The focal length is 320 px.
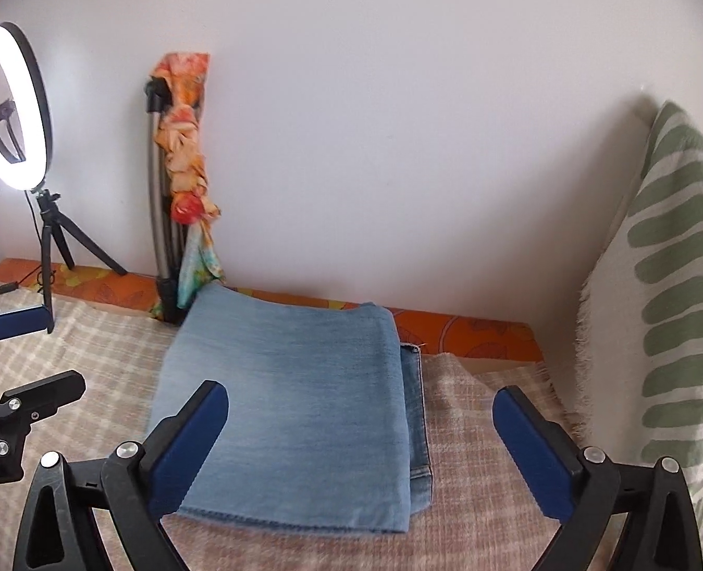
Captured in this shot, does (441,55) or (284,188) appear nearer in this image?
(441,55)

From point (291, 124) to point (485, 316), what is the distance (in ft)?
1.166

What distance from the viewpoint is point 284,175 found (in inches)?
13.02

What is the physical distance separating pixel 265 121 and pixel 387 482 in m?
0.351

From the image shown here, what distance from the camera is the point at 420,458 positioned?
0.867 ft

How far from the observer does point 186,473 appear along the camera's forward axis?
0.069m

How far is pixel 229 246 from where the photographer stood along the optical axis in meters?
0.392

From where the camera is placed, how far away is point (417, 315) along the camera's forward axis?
1.443ft

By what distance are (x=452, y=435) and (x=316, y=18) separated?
432 mm

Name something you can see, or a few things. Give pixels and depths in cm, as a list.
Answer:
- folded pants (293, 408): 27.1 cm
- checked bed cover (485, 544): 20.4 cm

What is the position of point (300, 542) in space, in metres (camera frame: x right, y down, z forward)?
(-0.043, 0.214, 0.202)

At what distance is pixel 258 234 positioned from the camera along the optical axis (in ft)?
1.243

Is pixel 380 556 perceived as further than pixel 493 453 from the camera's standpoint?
No

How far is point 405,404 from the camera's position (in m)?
0.298

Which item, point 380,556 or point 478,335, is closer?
point 380,556

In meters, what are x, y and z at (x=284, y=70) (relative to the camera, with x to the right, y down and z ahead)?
(-0.066, -0.210, 0.258)

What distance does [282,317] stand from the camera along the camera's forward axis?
13.94 inches

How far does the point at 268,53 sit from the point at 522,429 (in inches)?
13.52
